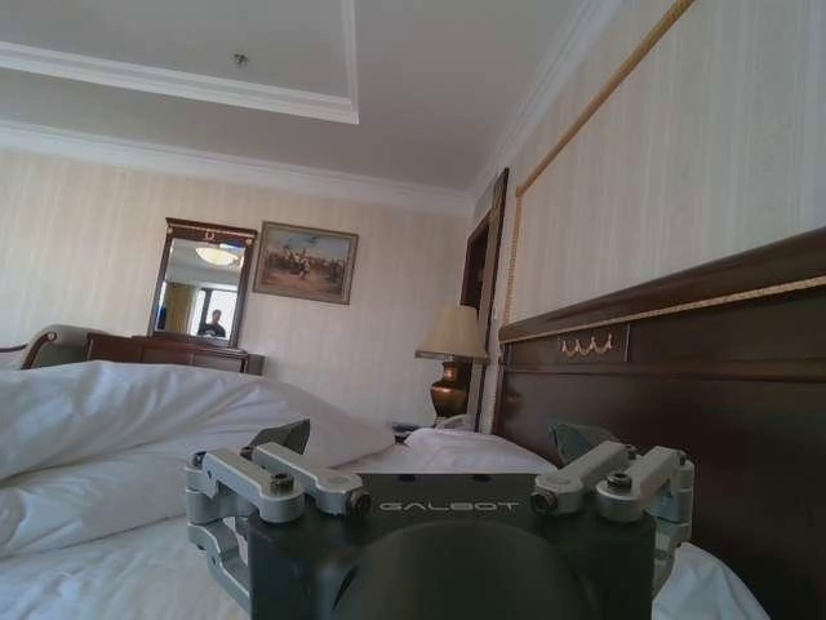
> which one closer to camera, the dark headboard at pixel [701, 361] or the framed painting at pixel [305, 264]? Use a full sentence.
Of the framed painting at pixel [305, 264] and the dark headboard at pixel [701, 361], the one nearer the lens is the dark headboard.
> Please check if the framed painting at pixel [305, 264]'s width goes beyond 5.9 ft. Write 1 for yes and 0 for no.
0
